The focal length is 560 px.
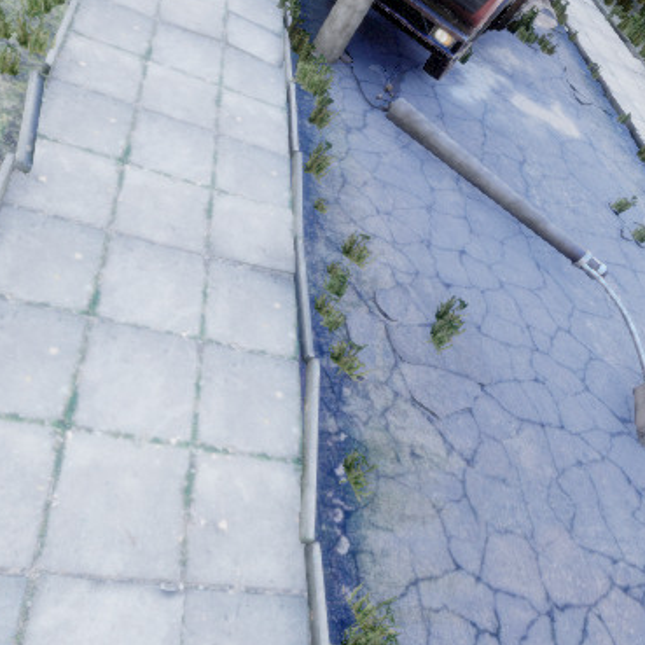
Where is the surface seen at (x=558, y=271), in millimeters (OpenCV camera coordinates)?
(3433, -792, 8744)

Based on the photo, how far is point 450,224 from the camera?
8.05 metres

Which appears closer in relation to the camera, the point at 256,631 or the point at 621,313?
the point at 256,631

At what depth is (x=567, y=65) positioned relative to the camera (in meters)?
14.2

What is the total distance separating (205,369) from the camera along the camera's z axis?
4925 millimetres

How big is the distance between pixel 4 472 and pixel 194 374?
167 cm

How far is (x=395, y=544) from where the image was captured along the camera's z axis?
500 cm

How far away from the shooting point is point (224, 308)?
537 cm

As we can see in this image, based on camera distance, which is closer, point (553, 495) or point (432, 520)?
point (432, 520)

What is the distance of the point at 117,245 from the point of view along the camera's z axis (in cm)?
513

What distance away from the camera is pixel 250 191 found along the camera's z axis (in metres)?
6.43

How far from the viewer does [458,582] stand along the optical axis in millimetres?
5126

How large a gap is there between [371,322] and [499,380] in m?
1.71

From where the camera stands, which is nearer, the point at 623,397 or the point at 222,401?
the point at 222,401

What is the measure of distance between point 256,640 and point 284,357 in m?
2.34

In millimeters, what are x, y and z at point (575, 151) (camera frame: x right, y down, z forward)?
(4973, -3467, 11632)

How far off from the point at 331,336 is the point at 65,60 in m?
4.46

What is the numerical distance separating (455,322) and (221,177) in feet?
10.4

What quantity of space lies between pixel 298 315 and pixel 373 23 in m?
7.53

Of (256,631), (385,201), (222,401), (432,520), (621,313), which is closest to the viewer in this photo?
(256,631)

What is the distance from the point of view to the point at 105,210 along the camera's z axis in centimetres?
526

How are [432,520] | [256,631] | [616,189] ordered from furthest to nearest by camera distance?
[616,189] > [432,520] > [256,631]

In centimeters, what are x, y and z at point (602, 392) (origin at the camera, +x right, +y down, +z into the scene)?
(347, 84, 763)
